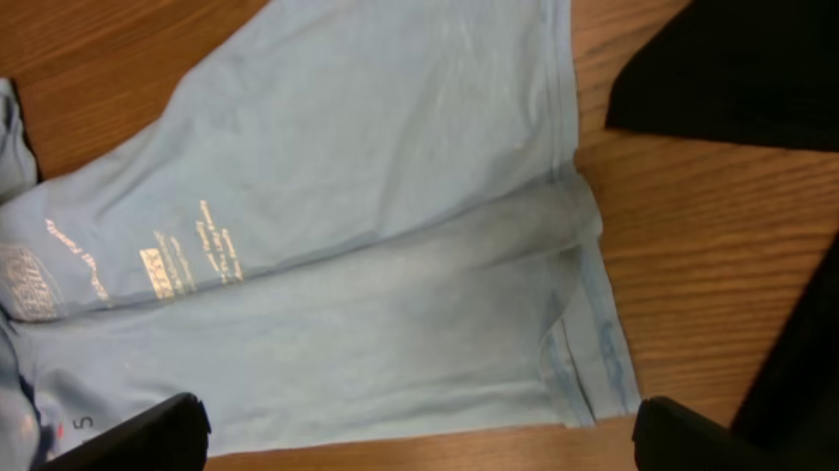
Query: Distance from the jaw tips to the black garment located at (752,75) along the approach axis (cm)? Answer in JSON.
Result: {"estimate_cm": 17.1}
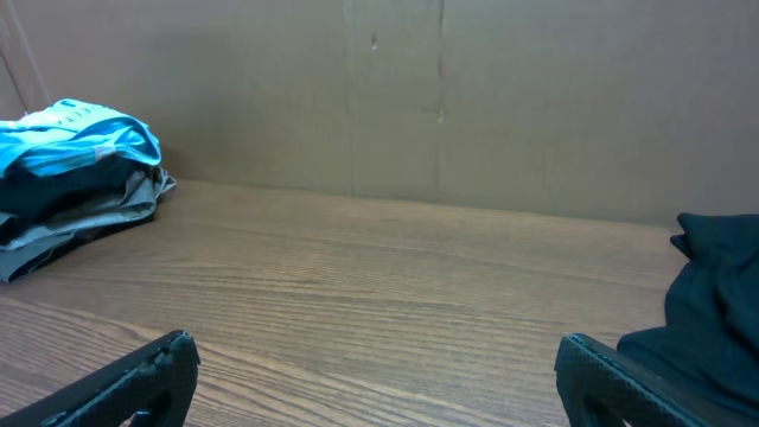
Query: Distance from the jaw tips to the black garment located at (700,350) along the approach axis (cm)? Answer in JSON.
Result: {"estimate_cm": 17.6}
